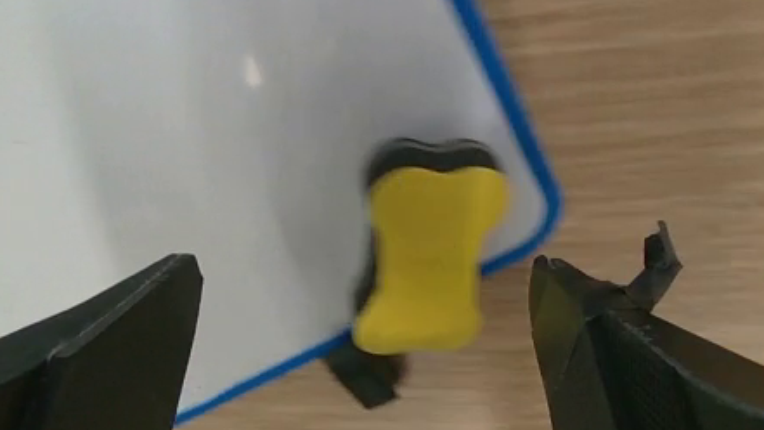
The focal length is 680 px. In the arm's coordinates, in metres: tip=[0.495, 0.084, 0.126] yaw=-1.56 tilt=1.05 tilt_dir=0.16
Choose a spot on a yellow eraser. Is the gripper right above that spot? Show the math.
Yellow eraser: at (427, 245)
Where the gripper would land: (409, 280)
Error right in the image ≈ 0.006 m
Error up in the image ≈ 0.010 m
Image right, in the arm's axes = (cos(yaw), sin(yaw)) = (cos(-1.56), sin(-1.56)) = (0.011, -1.000)
Image up, in the arm's axes = (-sin(yaw), cos(yaw)) = (1.000, 0.011)
Move = error right × image right + error up × image up = 0.006 × (0.011, -1.000) + 0.010 × (1.000, 0.011) = (0.010, -0.006) m
Target = tip + move = (0.495, 0.084) + (0.010, -0.006) = (0.505, 0.078) m
Distance to move = √(0.010² + (-0.006)²) = 0.012 m
Lined up (within 0.02 m)? 0.012 < 0.02, so yes
